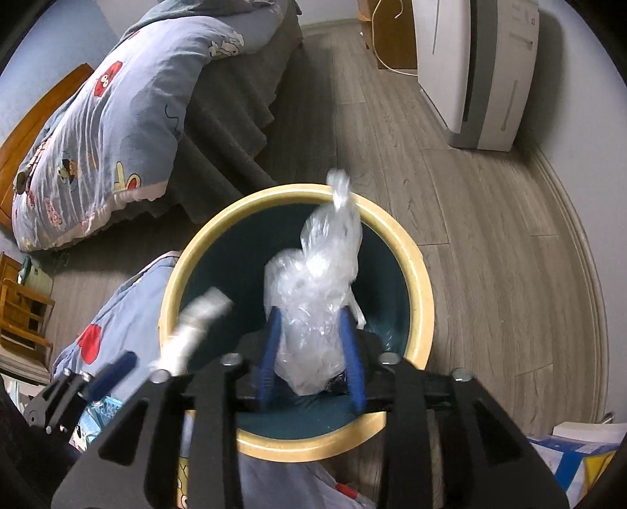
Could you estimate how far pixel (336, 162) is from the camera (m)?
0.620 meters

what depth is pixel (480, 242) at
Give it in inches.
16.8 inches

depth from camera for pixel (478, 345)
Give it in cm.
34.5 centimeters

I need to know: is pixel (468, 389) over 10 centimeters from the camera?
No

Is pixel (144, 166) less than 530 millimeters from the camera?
Yes

